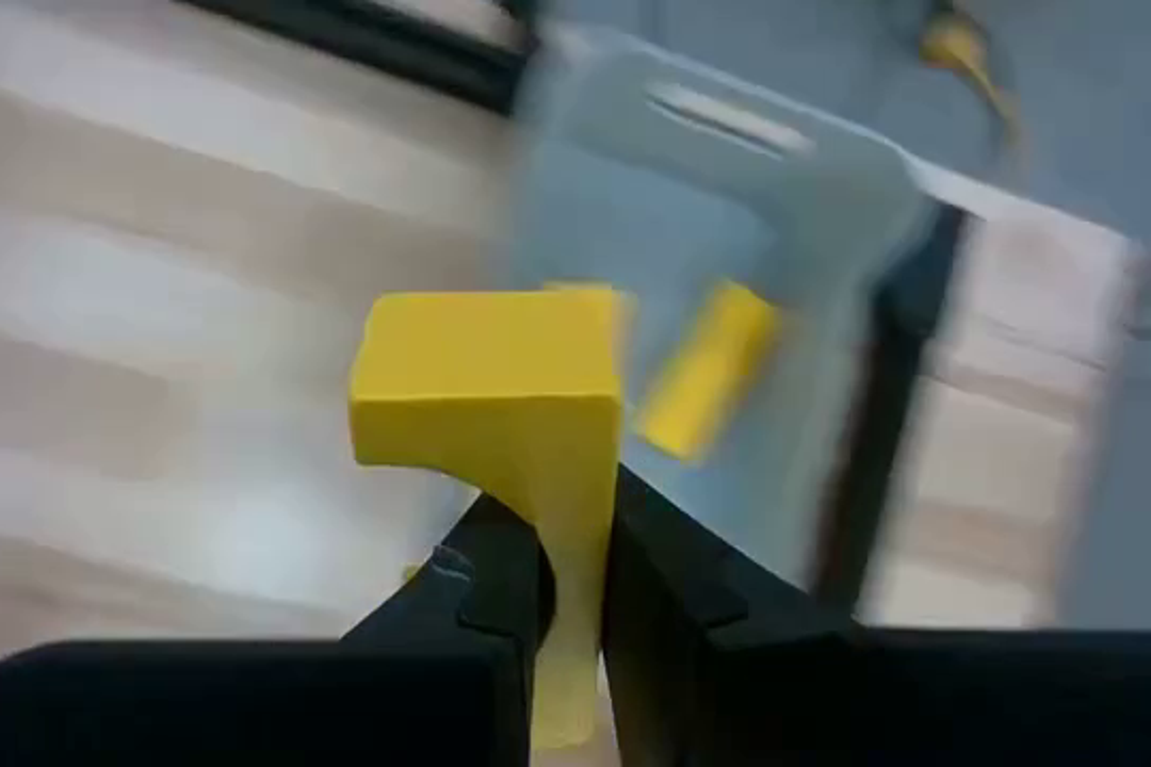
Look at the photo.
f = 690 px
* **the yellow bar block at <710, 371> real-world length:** 3.0 inches
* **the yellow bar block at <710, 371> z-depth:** 11.5 inches
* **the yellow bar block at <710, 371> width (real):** 1.3 inches
